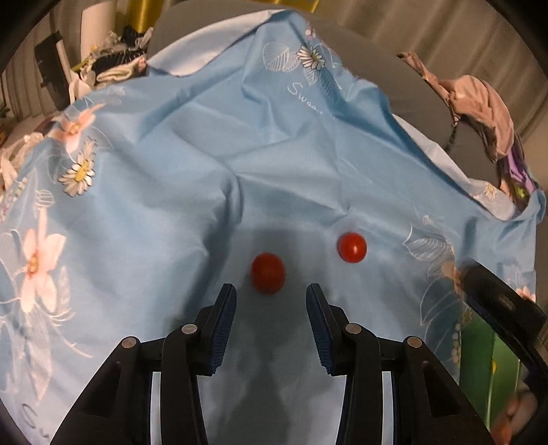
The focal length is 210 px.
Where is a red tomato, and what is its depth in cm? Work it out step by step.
Location: (267, 268)
Edges: (268, 252), (268, 294)
Size in the image = 294 - 252 = 42 px
Real size ≈ 3.0 cm
Distance from the camera = focal length * real size / size in the image = 210 * 3.0 / 42 = 15.0 cm
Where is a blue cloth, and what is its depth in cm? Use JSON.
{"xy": [151, 198], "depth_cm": 13.8}
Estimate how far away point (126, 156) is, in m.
0.158
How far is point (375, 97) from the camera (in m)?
0.299
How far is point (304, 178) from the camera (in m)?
0.189
